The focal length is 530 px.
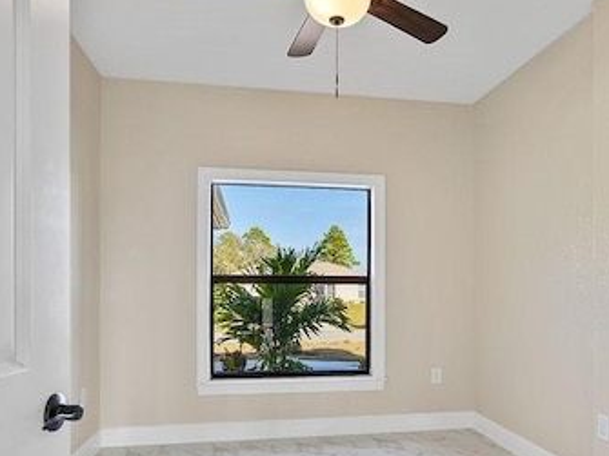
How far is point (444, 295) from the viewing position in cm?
400

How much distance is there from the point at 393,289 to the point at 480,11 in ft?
6.40

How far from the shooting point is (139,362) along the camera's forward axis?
3615 mm

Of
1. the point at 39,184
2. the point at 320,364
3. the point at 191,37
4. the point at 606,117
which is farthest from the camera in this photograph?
the point at 320,364

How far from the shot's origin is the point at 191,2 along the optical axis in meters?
2.83

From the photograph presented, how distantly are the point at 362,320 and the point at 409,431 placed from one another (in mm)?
906

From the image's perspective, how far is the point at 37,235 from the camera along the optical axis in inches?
36.3

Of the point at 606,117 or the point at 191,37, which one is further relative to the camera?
the point at 191,37

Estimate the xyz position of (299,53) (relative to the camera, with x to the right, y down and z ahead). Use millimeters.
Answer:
(-19, -854, 2730)

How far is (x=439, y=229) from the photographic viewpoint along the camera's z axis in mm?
4045

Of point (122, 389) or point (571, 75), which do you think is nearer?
point (571, 75)

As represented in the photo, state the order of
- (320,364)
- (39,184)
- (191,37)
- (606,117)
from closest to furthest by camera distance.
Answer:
(39,184) < (606,117) < (191,37) < (320,364)

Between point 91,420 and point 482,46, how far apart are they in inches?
132

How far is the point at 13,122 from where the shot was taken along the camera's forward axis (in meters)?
0.86

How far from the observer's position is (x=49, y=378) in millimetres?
945

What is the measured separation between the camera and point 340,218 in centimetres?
408

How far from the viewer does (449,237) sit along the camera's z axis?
13.3 ft

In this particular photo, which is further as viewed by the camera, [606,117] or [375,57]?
[375,57]

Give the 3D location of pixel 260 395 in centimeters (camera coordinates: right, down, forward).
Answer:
(-31, 122, 371)

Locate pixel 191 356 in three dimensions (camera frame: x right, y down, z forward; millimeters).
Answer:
(-790, 923, 3675)

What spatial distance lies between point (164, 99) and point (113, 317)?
1.56 metres

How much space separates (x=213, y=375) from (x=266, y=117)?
6.28ft

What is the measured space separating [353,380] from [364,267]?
86cm
